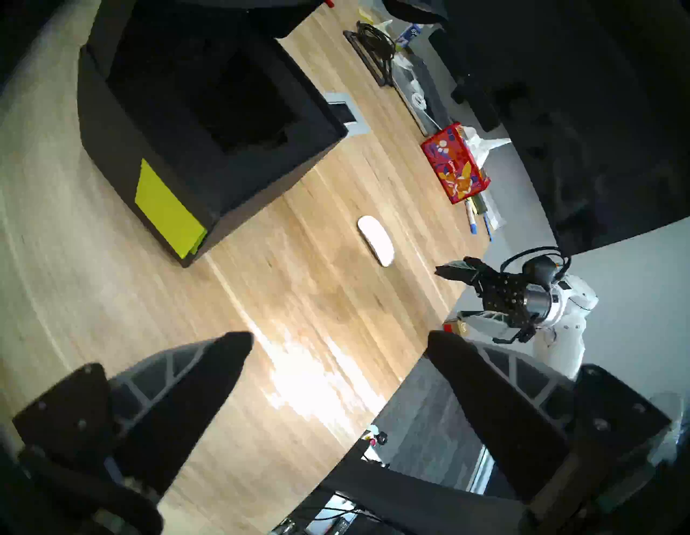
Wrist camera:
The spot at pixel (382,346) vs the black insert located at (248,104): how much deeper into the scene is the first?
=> Looks like 23.2cm.
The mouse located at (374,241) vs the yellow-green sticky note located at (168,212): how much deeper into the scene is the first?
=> Looks like 31.2cm.
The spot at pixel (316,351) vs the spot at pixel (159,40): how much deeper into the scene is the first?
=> Looks like 19.6cm.
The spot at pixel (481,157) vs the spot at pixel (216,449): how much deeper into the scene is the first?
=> Looks like 51.7cm.
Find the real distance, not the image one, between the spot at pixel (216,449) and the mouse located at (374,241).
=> approx 42.3cm
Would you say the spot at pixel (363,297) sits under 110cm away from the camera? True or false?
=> True
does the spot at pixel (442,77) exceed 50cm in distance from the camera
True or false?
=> True
